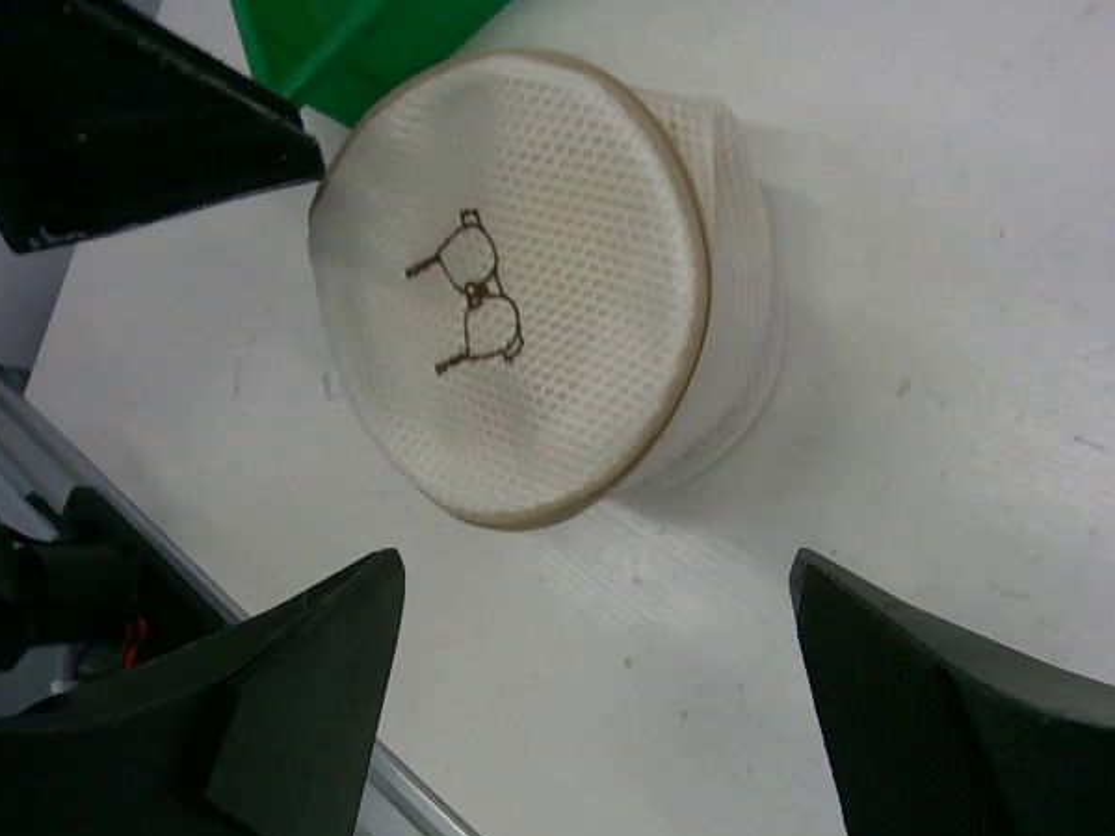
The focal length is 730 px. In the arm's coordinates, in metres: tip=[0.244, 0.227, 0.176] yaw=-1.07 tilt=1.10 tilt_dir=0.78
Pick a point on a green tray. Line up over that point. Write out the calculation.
Green tray: pixel (333, 56)
Spot straight below the gripper: (797, 557)
Offset right in the picture ≈ -0.206 m
Offset up in the picture ≈ 0.253 m
Picture right, in the arm's axes = (cos(yaw), sin(yaw)) = (cos(-1.07), sin(-1.07)) = (0.480, -0.877)
Picture up, in the arm's axes = (-sin(yaw), cos(yaw)) = (0.877, 0.480)
Move = offset right × picture right + offset up × picture up = -0.206 × (0.480, -0.877) + 0.253 × (0.877, 0.480) = (0.123, 0.302) m
New position = tip + move = (0.244, 0.227) + (0.123, 0.302) = (0.367, 0.529) m
Distance to move = √(0.123² + 0.302²) = 0.326 m
Lined up before the move (within 0.02 m)? 0.326 ≥ 0.02, so no
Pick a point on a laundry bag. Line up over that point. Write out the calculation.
Laundry bag: pixel (552, 307)
Spot straight below the gripper: (797, 557)
Offset right in the picture ≈ -0.050 m
Offset up in the picture ≈ 0.080 m
Picture right, in the arm's axes = (cos(yaw), sin(yaw)) = (cos(-1.07), sin(-1.07)) = (0.480, -0.877)
Picture up, in the arm's axes = (-sin(yaw), cos(yaw)) = (0.877, 0.480)
Move = offset right × picture right + offset up × picture up = -0.050 × (0.480, -0.877) + 0.080 × (0.877, 0.480) = (0.046, 0.082) m
New position = tip + move = (0.244, 0.227) + (0.046, 0.082) = (0.290, 0.309) m
Distance to move = √(0.046² + 0.082²) = 0.094 m
Lined up before the move (within 0.02 m)? 0.094 ≥ 0.02, so no
